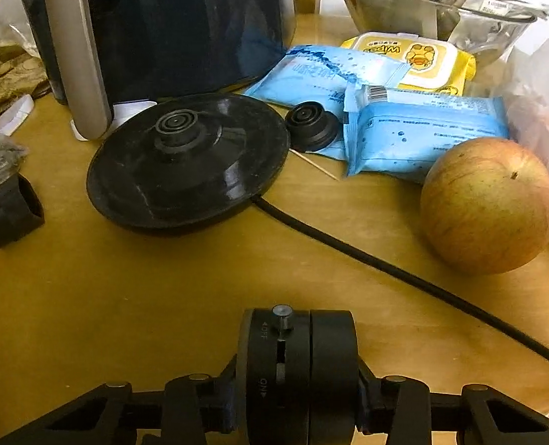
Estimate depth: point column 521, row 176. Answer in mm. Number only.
165
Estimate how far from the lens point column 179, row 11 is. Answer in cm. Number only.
26.2
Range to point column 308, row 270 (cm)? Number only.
20.8
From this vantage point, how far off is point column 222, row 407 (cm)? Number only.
8.9
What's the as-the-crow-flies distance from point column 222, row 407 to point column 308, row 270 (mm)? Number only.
126
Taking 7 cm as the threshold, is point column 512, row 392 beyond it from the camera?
Yes.
